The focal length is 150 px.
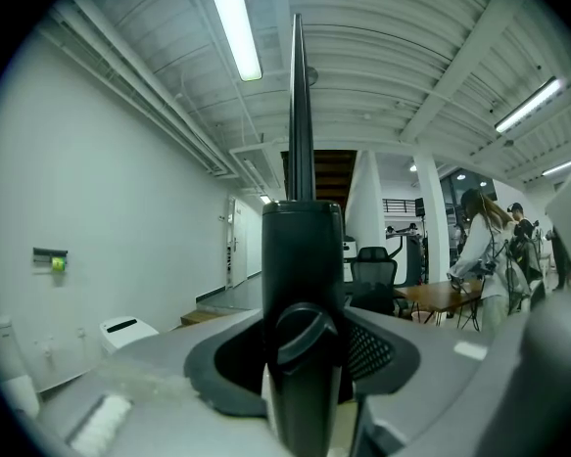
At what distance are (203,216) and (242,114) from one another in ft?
5.529

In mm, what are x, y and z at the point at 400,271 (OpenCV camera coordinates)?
(1691, 638, 1789)

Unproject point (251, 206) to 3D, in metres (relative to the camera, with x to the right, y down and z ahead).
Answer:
(-1.021, -0.642, 4.348)

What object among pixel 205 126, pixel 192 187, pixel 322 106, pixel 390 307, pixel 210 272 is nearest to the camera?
pixel 390 307

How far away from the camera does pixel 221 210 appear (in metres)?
2.940

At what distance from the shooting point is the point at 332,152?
218.2 cm

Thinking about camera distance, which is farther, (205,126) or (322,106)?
(205,126)

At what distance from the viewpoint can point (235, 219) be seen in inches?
133.51

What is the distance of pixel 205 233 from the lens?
2390 mm

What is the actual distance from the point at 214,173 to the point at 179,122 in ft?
3.901

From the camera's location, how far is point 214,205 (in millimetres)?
2666

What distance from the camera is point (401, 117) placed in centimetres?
139.6

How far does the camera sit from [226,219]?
3.129m

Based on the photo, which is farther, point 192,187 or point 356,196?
point 356,196

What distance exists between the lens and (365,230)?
217.1cm

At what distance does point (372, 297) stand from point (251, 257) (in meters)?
3.452

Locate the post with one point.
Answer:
[299, 254]

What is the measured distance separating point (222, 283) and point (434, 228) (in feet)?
12.094
